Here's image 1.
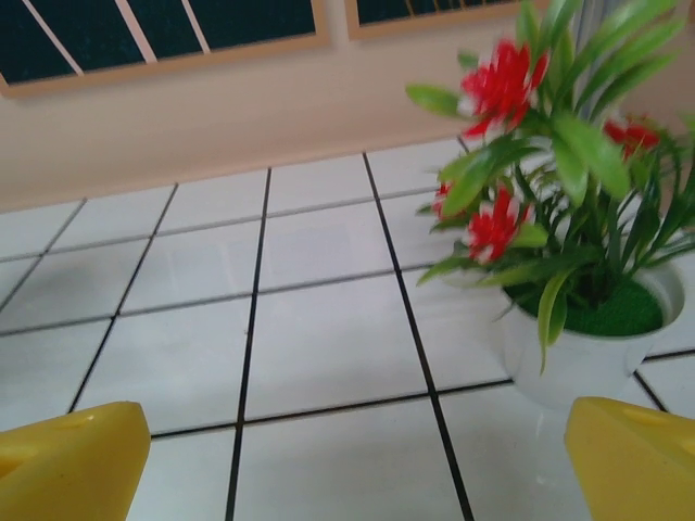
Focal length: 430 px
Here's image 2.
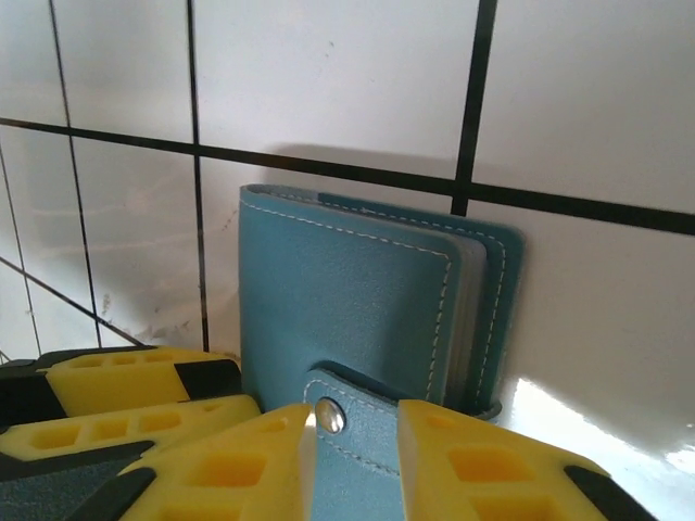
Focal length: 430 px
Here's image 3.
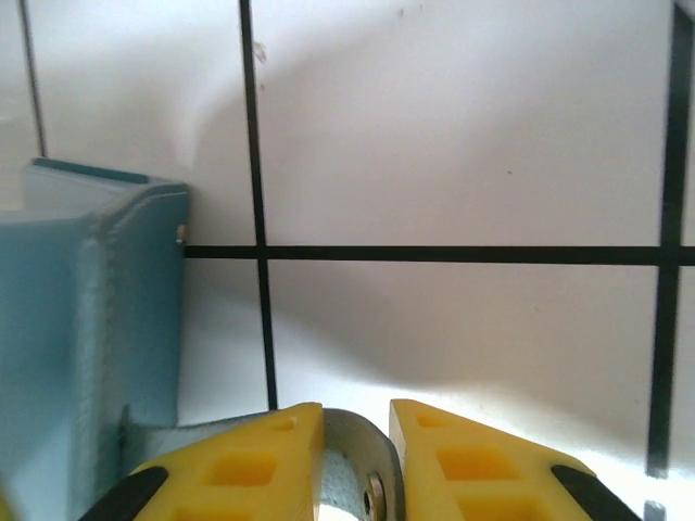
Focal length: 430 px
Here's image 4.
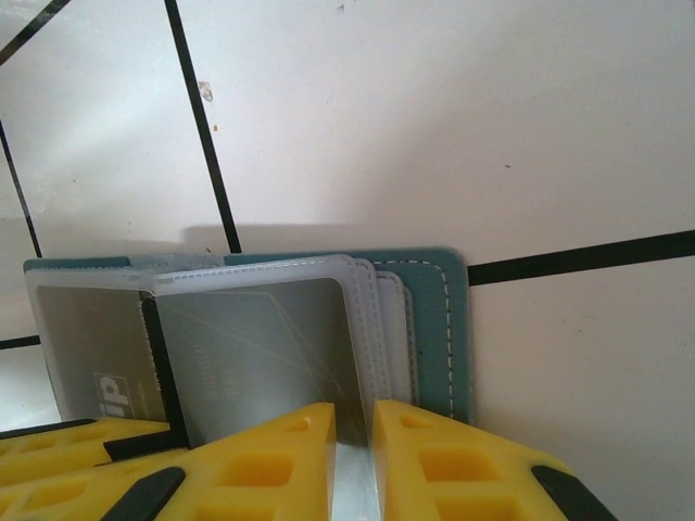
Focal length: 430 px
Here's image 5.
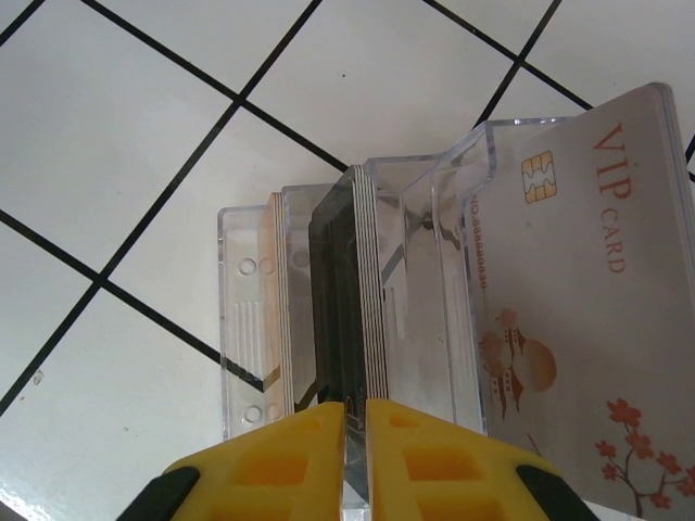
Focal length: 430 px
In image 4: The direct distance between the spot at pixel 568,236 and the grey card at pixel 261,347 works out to 68 millimetres.
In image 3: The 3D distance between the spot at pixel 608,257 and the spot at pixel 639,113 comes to 29 millimetres.
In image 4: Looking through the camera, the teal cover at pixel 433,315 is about 85 millimetres away.
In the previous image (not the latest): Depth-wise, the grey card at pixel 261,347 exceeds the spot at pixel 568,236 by 26 millimetres.
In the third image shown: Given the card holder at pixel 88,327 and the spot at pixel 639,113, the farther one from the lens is the card holder at pixel 88,327.
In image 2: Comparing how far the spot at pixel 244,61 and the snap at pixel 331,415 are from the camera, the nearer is the snap at pixel 331,415.
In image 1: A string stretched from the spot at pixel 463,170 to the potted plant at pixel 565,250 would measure 48 millimetres.
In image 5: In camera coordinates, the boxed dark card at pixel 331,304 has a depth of 125 millimetres.
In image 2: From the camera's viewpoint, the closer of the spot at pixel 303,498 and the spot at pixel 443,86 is the spot at pixel 303,498.
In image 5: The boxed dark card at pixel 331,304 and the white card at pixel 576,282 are 63 millimetres apart.
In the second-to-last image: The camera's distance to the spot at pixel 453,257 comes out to 83 millimetres.
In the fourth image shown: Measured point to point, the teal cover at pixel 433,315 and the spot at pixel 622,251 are 34 millimetres apart.
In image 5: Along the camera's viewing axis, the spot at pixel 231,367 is 179 millimetres out.
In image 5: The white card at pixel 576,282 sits 96 millimetres from the camera.
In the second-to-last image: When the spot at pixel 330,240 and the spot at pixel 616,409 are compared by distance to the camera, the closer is the spot at pixel 616,409.
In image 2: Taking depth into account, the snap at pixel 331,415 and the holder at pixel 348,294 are 32 millimetres apart.
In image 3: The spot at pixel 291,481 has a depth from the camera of 61 millimetres.
